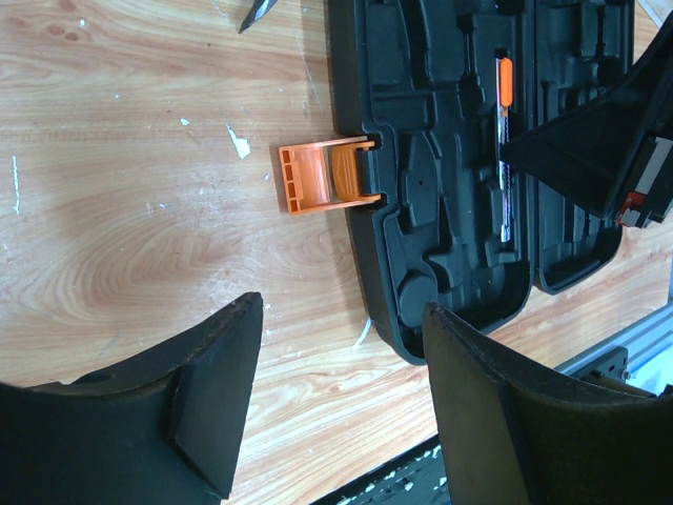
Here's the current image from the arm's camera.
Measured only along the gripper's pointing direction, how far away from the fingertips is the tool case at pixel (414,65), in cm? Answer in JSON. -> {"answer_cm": 15.4}
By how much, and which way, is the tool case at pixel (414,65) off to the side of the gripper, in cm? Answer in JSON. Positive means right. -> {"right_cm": 3.9}
